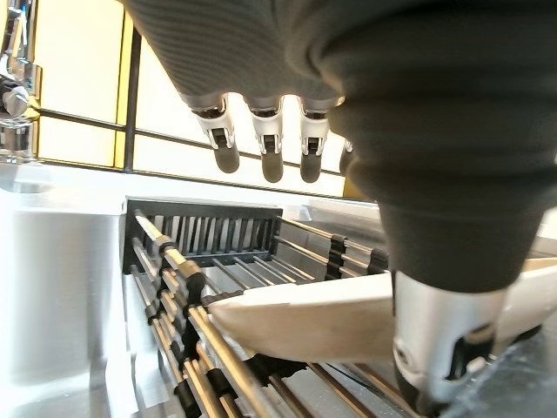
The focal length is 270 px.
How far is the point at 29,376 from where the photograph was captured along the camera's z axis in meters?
0.35

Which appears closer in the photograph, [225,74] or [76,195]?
[225,74]

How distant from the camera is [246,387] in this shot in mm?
107

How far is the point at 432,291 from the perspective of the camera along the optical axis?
67 millimetres

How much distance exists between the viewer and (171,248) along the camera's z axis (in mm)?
209

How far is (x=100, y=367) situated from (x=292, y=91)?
0.47 meters

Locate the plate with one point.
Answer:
(304, 319)

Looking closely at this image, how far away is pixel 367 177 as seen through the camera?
64mm

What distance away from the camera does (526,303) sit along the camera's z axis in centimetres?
10.4

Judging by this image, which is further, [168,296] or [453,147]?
[168,296]

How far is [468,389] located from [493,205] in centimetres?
6.4

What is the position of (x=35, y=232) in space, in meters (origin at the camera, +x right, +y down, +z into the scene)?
(-0.299, 0.009, 0.327)

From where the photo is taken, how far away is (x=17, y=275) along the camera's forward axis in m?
0.33

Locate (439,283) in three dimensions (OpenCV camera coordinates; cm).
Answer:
(3.7, 1.4, 6.5)

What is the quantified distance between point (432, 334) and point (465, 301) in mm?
13

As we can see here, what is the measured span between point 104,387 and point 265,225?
328 mm

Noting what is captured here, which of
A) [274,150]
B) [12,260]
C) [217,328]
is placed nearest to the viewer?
[217,328]

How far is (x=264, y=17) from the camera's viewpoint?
62mm
